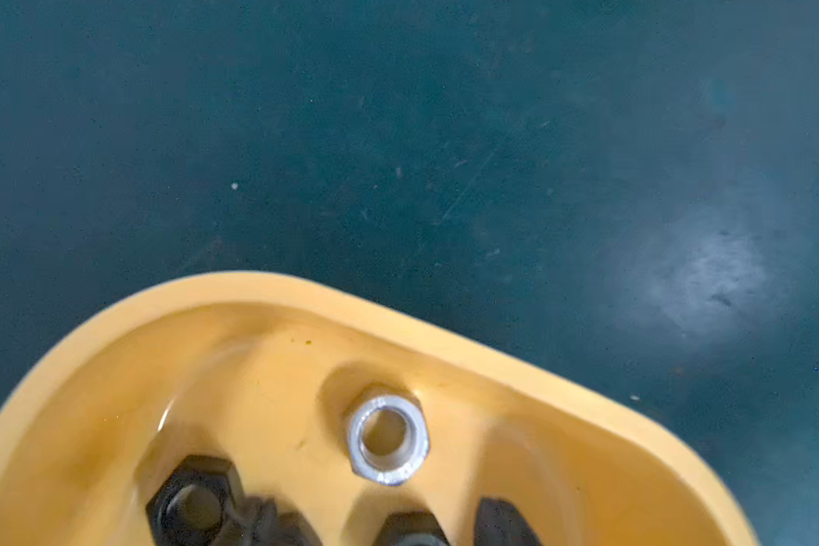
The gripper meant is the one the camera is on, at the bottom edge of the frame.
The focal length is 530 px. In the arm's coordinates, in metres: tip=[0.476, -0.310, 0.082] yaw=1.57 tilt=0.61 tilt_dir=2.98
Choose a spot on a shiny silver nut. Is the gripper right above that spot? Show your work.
Shiny silver nut: pixel (389, 429)
Where the gripper would land: (358, 449)
Gap right in the picture ≈ 0.010 m
Gap up in the picture ≈ 0.003 m
Picture right, in the arm's axes = (cos(yaw), sin(yaw)) = (cos(1.57), sin(1.57)) = (0.001, 1.000)
Picture up, in the arm's axes = (-sin(yaw), cos(yaw)) = (-1.000, 0.001)
Move = gap right · picture right + gap up · picture up = 0.010 · (0.001, 1.000) + 0.003 · (-1.000, 0.001) = (-0.003, 0.010) m
Target = tip + move = (0.476, -0.310) + (-0.003, 0.010) = (0.473, -0.300) m
Distance to move = √((-0.003)² + 0.010²) = 0.010 m
Lined up (within 0.02 m)? 0.010 < 0.02, so yes
